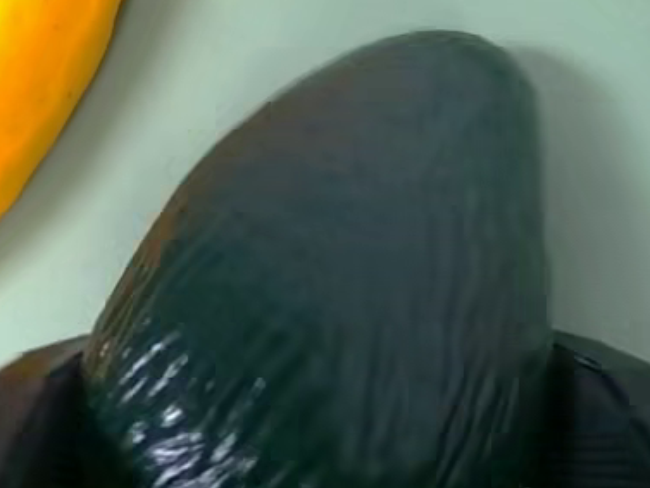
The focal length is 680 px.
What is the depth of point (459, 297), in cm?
7.1
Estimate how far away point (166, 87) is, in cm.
14.0
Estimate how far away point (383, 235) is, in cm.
7.1
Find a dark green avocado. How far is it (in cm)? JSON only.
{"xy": [318, 354], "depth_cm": 6.6}
